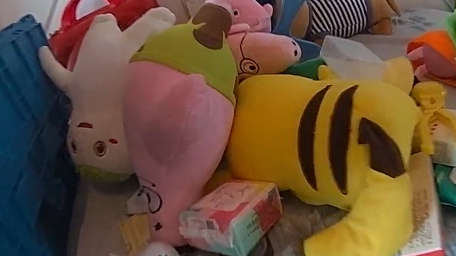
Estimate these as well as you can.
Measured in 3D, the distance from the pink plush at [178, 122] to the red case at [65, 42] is 55 cm.
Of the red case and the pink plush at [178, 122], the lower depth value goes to the pink plush.
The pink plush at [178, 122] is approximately 9 cm in width.
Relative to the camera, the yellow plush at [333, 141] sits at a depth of 28 cm.
